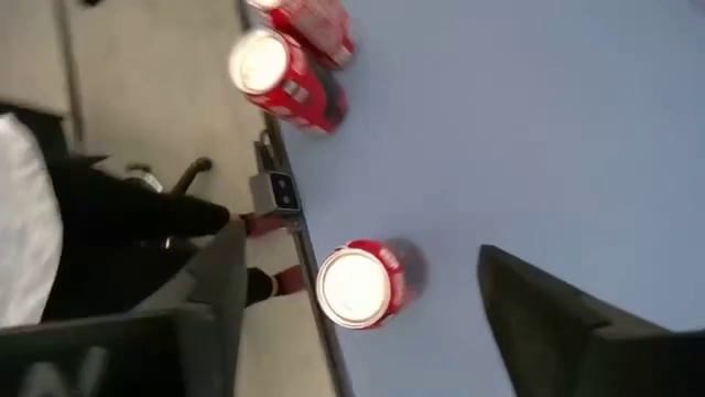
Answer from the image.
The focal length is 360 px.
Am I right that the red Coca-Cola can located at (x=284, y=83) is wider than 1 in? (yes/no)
Yes
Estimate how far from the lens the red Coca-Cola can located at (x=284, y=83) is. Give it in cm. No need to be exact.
Around 29 cm
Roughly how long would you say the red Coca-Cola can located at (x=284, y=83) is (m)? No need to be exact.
Around 0.13 m
